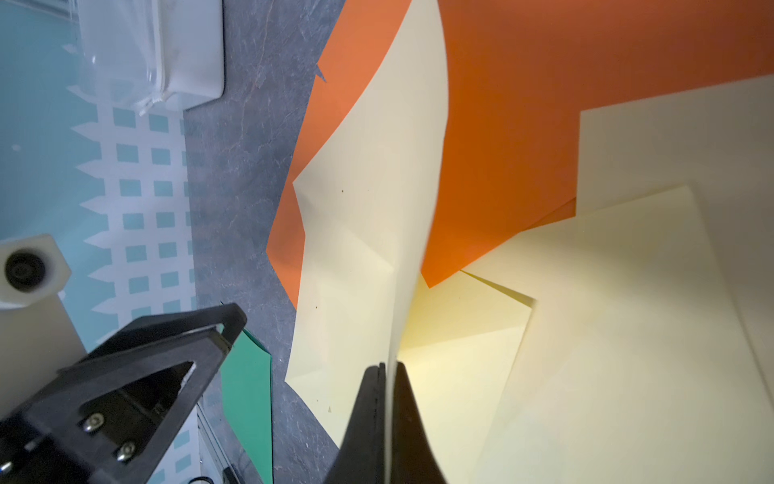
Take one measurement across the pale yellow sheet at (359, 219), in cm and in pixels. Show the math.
Physical span ≈ 30.1 cm
Opposite edges: (324, 428), (389, 48)
Apparent span = √((389 - 324)² + (428 - 48)²) = 386 px
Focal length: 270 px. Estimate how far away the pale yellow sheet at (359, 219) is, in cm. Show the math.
Depth = focal length · physical span / apparent span = 270 · 30.1 / 386 = 21.1 cm
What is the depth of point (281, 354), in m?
0.313
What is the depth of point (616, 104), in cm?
10.1
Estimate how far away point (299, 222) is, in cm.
26.1
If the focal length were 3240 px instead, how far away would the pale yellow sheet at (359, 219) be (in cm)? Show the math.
Depth = focal length · physical span / apparent span = 3240 · 30.1 / 386 = 252.7 cm
